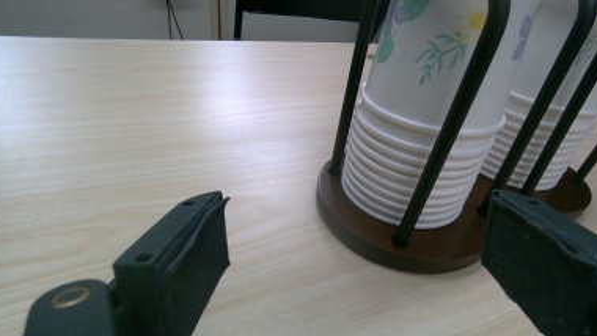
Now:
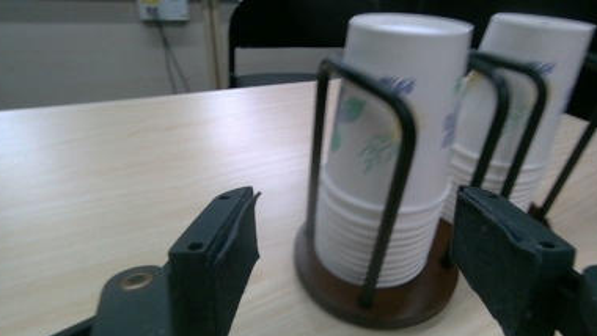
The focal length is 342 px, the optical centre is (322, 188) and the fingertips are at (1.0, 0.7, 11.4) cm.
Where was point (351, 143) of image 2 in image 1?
[406, 47]
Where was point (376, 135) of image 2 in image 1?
[441, 34]
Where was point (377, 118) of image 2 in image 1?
[446, 11]
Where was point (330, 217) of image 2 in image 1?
[369, 143]
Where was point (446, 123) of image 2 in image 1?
[524, 27]
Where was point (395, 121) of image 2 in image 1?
[470, 13]
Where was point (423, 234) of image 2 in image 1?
[473, 168]
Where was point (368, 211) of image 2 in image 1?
[420, 132]
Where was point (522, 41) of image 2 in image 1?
out of view
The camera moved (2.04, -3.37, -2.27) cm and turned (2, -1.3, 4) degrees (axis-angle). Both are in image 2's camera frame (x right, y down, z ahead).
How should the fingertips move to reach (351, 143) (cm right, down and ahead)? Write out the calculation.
In image 1: (406, 47)
Lens distortion: small
With the camera's turn undone = (406, 47) rotated by (-2, 1.3, -4) degrees = (403, 54)
Parallax in y = 54 - 143 = -89 px
Pixels from centre = 54 - 188 = -134 px
Depth = (focal length * move down - pixels from centre * move ahead) / parallax = (342 * (-3.37) - (-134) * (-2.27)) / (-89) = (-1152.54 - 304.18) / (-89) = -1456.72 / (-89) = 16.4 cm
Right of the camera = (x - centre x) * depth / focal length = (351 - 322) * 16.4 / 342 = 1.4 cm
Down from the camera = (y - centre y) * depth / focal length = (143 - 188) * 16.4 / 342 = -2.2 cm
Offset = (right, down, depth) - fingertips = (1.4, -2.2, 16.4) - (1.0, 0.7, 11.4) = (0.4, -2.9, 5.0) cm
Is that point where the fingertips would close? no
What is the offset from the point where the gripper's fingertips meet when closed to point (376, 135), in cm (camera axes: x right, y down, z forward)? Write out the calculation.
In image 1: (441, 34)
Lens distortion: small
With the camera's turn undone = (441, 34) rotated by (-2, 1.3, -4) degrees = (437, 39)
Parallax in y = 39 - 135 = -96 px
Pixels from centre = 39 - 188 = -149 px
Depth = (focal length * move down - pixels from centre * move ahead) / parallax = (342 * (-3.37) - (-149) * (-2.27)) / (-96) = (-1152.54 - 338.23) / (-96) = -1490.77 / (-96) = 15.5 cm
Right of the camera = (x - centre x) * depth / focal length = (376 - 322) * 15.5 / 342 = 2.4 cm
Down from the camera = (y - centre y) * depth / focal length = (135 - 188) * 15.5 / 342 = -2.4 cm
Offset = (right, down, depth) - fingertips = (2.4, -2.4, 15.5) - (1.0, 0.7, 11.4) = (1.4, -3.1, 4.1) cm
Is that point where the fingertips would close? no
